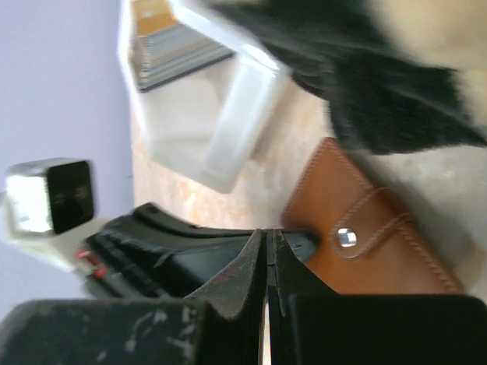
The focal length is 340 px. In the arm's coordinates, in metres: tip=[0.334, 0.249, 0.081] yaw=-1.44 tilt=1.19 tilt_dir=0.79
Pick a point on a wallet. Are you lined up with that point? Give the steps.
Wallet: at (373, 258)
Spot straight below the gripper: (338, 227)
Offset right in the picture ≈ 0.016 m
Offset up in the picture ≈ -0.014 m
Picture right, in the arm's axes = (cos(yaw), sin(yaw)) = (cos(-1.44), sin(-1.44)) = (0.130, -0.991)
Picture up, in the arm's axes = (-sin(yaw), cos(yaw)) = (0.991, 0.130)
Move = offset right · picture right + offset up · picture up = 0.016 · (0.130, -0.991) + (-0.014) · (0.991, 0.130) = (-0.012, -0.018) m
New position = tip + move = (0.334, 0.249) + (-0.012, -0.018) = (0.322, 0.231) m
Length of the move = √((-0.012)² + (-0.018)²) = 0.022 m
Lined up (within 0.02 m)? 0.022 ≥ 0.02, so no
